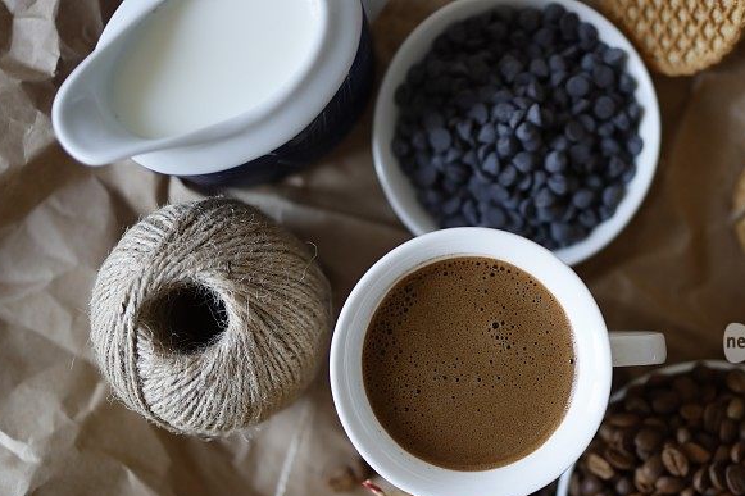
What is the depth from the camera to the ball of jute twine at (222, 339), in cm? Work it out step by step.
Edge pixels: (87, 313), (333, 313)
Physical span parallel to the image plane: about 7.8 cm
Span in pixels = 333 - 87 = 246 px
Focal length: about 1400 px
Distance from the camera = focal length * physical span / span in pixels = 1400 * 7.8 / 246 = 44.4 cm
